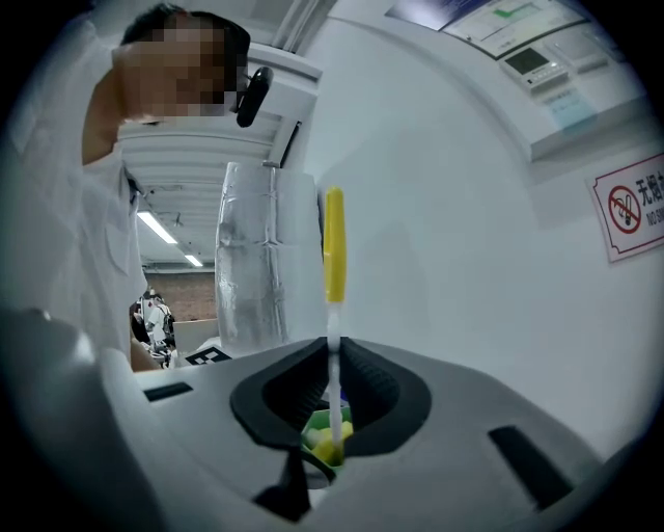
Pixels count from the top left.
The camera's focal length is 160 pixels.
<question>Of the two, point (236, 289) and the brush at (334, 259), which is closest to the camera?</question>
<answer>The brush at (334, 259)</answer>
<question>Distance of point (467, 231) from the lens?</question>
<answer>Approx. 0.223m</answer>
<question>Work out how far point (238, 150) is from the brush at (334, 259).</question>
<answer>Approx. 1.963m</answer>
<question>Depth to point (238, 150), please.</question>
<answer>Approx. 1.299m</answer>
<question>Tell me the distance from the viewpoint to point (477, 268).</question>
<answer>Approx. 0.209m</answer>
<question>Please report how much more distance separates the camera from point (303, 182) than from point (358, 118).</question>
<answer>Approx. 0.174m</answer>
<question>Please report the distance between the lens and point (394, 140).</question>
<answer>Approx. 0.335m</answer>
